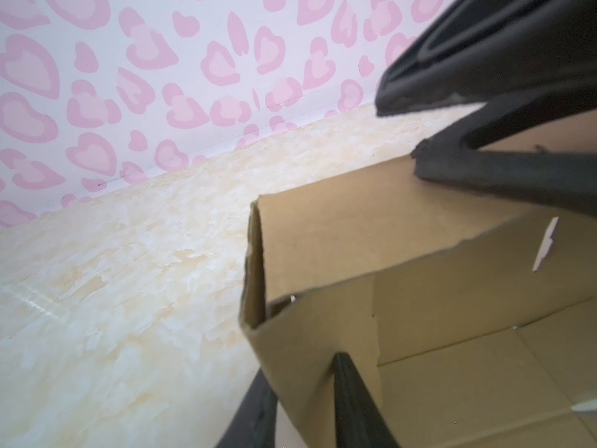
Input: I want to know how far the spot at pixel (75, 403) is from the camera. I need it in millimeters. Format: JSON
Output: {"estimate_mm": 214}
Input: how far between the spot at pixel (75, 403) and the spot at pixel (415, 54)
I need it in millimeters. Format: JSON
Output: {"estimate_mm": 319}
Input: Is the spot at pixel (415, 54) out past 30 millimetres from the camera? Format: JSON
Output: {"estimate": true}
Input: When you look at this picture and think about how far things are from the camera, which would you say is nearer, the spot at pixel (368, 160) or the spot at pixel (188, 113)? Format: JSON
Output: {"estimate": "spot at pixel (368, 160)"}
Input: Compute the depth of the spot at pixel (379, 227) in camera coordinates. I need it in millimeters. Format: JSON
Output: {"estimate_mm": 70}
